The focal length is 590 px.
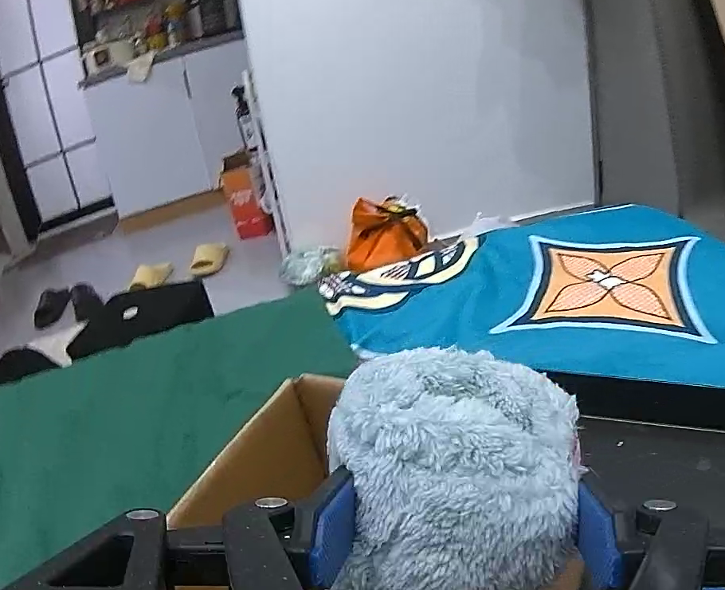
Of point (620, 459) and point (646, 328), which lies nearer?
point (620, 459)

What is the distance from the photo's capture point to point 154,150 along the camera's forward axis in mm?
2476

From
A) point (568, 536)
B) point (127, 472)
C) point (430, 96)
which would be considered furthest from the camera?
point (430, 96)

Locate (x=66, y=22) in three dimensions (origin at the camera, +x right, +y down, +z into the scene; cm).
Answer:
(-156.3, -137.8, 253.9)

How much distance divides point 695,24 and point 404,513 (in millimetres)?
745

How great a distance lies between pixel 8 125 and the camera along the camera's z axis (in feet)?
8.782

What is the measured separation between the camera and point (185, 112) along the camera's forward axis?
2422 millimetres

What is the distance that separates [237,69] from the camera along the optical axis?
2373mm

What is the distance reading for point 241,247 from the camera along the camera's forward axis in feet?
6.765

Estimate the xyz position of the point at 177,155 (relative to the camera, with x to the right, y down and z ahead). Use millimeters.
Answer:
(-832, -612, 2501)

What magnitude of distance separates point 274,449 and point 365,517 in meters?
0.181

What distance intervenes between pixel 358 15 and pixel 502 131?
1.633 feet

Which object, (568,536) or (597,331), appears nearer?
(568,536)

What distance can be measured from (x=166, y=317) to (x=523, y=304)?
34.23 inches

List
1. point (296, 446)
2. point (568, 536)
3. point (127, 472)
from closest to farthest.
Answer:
point (568, 536), point (296, 446), point (127, 472)

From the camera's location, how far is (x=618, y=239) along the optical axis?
1.873ft

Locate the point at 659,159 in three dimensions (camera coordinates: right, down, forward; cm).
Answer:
(71.3, -34.6, 130.2)

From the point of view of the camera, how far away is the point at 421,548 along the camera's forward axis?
0.108 metres

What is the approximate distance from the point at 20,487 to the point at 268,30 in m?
1.215

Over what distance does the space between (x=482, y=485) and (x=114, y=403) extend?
495mm

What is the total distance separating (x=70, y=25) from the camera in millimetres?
2548

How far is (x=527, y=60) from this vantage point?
1454 millimetres

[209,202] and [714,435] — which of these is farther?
[209,202]
